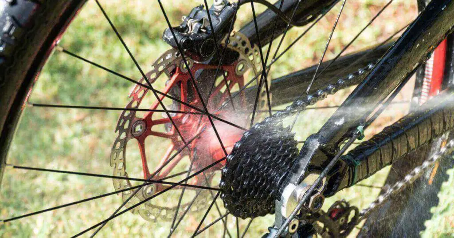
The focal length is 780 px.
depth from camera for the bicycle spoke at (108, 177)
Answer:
659 mm.
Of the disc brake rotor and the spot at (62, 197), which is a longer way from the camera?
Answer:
The spot at (62, 197).
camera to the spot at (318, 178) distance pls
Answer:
627 mm.
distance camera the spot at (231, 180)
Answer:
636 mm.
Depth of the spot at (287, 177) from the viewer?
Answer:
631 mm.
